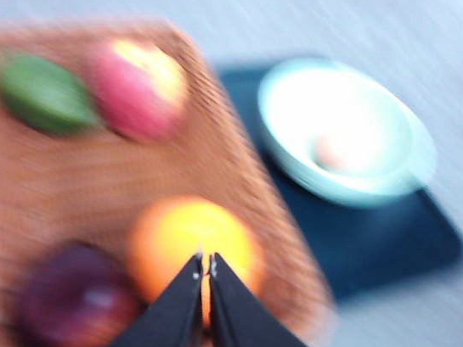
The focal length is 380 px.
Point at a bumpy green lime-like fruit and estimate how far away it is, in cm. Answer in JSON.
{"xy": [39, 90], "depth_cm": 29.4}
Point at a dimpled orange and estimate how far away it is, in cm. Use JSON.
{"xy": [180, 226], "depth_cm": 23.3}
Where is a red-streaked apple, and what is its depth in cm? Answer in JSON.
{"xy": [139, 84], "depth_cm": 29.5}
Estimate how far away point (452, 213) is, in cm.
37.1
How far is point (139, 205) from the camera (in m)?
0.307
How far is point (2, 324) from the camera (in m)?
0.217
